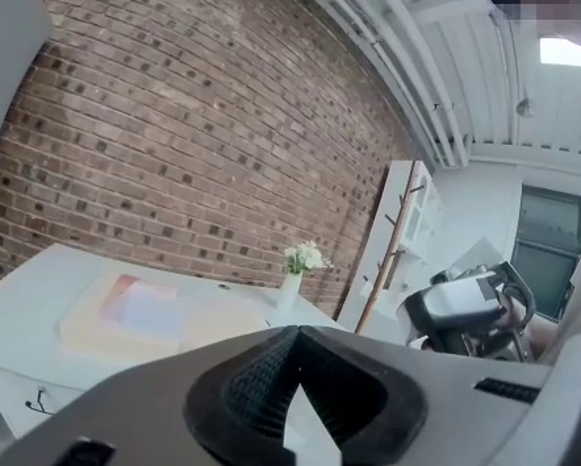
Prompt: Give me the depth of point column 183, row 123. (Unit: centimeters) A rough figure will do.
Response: 69 centimeters.

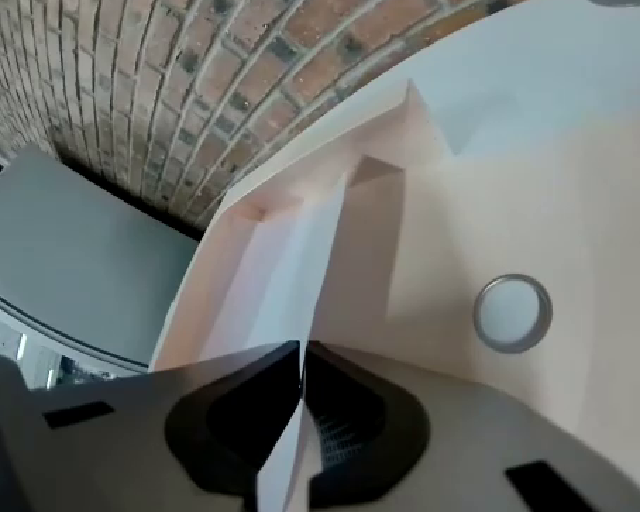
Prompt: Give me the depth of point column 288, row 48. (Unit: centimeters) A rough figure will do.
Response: 21 centimeters.

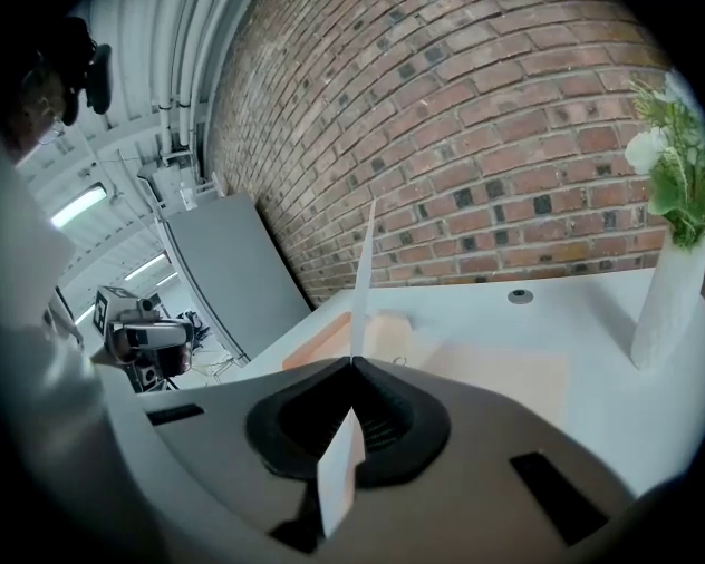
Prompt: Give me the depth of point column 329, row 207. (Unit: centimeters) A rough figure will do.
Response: 62 centimeters.

